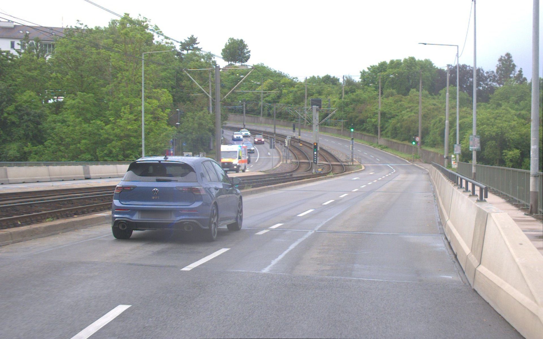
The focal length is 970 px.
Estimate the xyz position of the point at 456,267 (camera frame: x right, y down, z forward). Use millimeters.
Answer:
(2603, 1406, 13499)

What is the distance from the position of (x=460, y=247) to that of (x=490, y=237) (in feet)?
14.6

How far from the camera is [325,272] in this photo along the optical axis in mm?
12676

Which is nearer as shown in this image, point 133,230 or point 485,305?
point 485,305

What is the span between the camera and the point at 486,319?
9.16m

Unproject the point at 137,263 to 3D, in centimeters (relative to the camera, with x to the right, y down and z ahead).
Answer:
(-176, 129, 1290)

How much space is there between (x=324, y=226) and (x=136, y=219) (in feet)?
19.3

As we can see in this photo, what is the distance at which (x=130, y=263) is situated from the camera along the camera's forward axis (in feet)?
42.3

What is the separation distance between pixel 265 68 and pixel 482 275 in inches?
1616

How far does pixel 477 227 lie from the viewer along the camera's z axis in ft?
44.0

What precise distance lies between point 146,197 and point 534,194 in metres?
13.7

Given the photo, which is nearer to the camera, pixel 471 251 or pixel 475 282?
pixel 475 282

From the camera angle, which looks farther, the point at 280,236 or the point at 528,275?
the point at 280,236

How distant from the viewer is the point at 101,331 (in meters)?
8.11

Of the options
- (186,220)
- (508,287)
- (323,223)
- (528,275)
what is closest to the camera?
(528,275)

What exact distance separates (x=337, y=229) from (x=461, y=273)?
6.90m

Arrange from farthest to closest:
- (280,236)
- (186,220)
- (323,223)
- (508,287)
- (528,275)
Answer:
(323,223), (280,236), (186,220), (508,287), (528,275)

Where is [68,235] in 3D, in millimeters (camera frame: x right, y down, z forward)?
(-3517, 1202, 16978)

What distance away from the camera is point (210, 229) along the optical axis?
51.1 feet

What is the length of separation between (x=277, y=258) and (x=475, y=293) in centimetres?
384

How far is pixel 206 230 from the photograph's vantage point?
607 inches

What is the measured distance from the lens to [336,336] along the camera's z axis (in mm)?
8025

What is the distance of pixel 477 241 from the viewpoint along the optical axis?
13.1m
